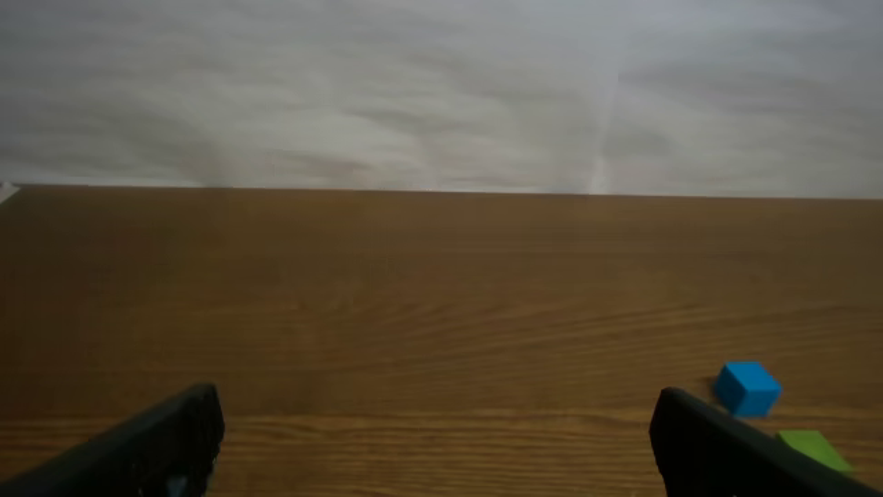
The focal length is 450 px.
Lining up the fingers on the green cube located at column 807, row 441 means moving them 22.4 cm to the right and 15.3 cm down.
The left-right offset of the blue cube located at column 747, row 387 with respect to the end effector is 20.7 cm to the right.
The camera depth at the green cube located at column 807, row 441 is 27.4 cm.
